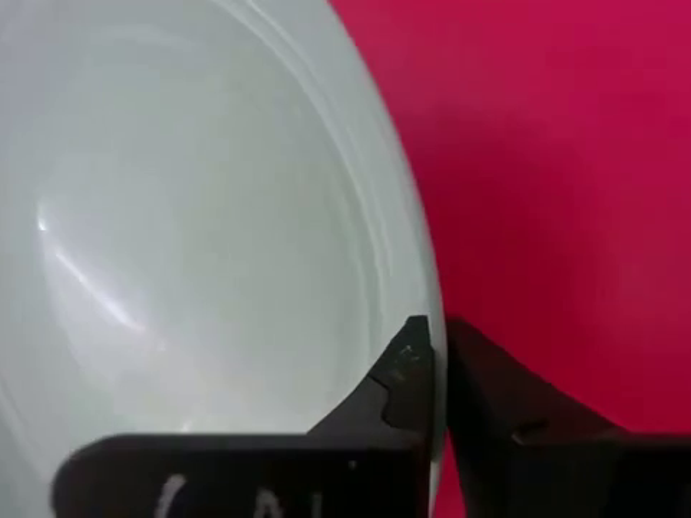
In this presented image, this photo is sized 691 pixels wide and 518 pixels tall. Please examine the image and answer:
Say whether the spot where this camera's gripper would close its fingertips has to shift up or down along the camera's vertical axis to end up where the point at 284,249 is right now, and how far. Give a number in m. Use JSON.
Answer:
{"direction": "up", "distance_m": 0.023}

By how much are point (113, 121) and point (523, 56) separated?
13.3cm

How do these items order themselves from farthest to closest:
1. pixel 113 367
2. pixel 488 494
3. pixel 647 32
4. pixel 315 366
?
pixel 113 367 > pixel 315 366 > pixel 647 32 > pixel 488 494

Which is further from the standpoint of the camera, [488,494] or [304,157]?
[304,157]

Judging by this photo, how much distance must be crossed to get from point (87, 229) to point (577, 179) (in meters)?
0.168

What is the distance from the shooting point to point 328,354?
0.145 meters

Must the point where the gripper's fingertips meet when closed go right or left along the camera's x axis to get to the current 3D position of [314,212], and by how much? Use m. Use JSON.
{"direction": "left", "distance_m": 0.030}

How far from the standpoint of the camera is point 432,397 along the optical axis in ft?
0.225

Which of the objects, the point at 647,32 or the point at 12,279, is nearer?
the point at 647,32

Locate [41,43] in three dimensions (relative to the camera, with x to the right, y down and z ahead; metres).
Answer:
(-0.099, -0.070, 0.163)

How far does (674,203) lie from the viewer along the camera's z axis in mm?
107

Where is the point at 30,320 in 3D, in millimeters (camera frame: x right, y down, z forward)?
(-124, 24, 197)

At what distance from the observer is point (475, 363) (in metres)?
0.078

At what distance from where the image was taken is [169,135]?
15.3 centimetres

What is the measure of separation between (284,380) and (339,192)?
0.222 ft

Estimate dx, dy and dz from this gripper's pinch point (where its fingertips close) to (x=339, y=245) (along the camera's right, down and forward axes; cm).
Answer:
(-2.3, -2.4, 2.6)

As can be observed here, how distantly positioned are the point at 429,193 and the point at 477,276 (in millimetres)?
34

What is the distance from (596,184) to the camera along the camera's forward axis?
0.121 metres

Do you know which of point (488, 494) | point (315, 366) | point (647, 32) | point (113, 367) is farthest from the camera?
point (113, 367)

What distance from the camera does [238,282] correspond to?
6.17 inches

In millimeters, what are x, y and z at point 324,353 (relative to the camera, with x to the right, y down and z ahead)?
(-6, 29, 146)

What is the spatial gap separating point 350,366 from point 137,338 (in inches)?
3.44

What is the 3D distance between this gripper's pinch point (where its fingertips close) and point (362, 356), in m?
0.035

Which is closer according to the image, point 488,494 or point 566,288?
point 488,494

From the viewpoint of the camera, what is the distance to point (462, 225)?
148 millimetres

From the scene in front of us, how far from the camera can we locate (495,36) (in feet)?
0.476

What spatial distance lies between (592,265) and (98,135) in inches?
6.39
